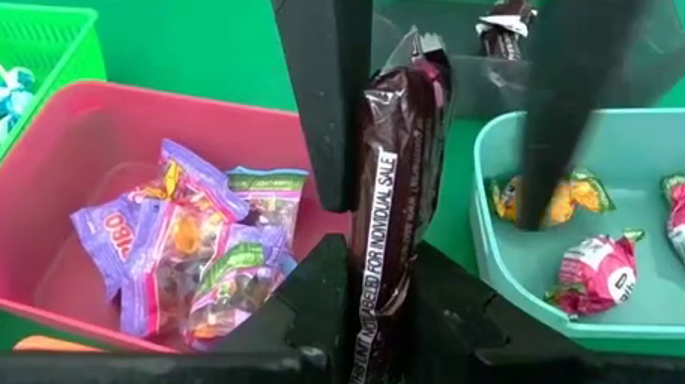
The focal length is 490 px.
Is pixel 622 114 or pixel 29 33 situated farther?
pixel 29 33

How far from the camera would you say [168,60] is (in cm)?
36.2

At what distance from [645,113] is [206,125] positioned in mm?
223

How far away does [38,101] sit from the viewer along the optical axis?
264mm

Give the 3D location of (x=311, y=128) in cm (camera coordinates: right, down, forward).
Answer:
(-0.6, -1.1, 8.6)

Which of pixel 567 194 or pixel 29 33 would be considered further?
pixel 29 33

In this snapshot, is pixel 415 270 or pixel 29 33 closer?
pixel 415 270

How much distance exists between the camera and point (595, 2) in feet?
0.233

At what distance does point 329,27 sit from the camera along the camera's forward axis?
80 mm

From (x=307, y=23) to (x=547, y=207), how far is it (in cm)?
5.0

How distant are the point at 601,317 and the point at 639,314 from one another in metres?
0.019

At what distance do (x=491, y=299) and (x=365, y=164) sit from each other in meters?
0.029

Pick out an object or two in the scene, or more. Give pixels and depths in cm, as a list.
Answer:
- dark brown wrapped candy bar (386, 222): 8.2 cm

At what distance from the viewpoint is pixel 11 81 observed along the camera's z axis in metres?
0.318

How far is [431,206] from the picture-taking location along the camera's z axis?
90 millimetres

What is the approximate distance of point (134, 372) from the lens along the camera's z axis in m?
0.035

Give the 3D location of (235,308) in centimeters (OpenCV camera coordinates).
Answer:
(-4.8, 5.1, 21.3)

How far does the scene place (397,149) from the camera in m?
0.080
